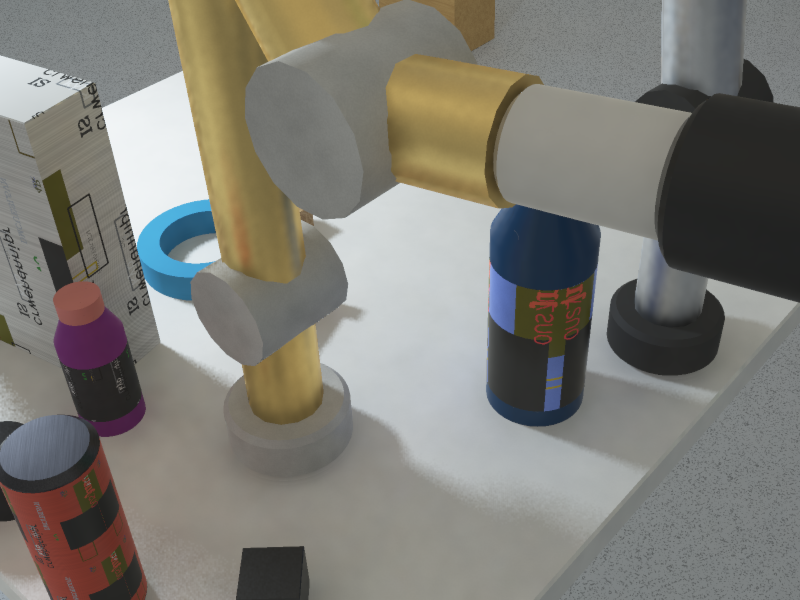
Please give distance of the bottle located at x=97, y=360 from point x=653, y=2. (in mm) Straight line: 2435 mm.
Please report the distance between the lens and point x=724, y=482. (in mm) Around 1442 mm.
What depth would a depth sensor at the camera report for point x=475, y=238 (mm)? 866 mm.
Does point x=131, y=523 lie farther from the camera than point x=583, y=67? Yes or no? no
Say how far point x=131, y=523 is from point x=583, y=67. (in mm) About 2059 mm apart.
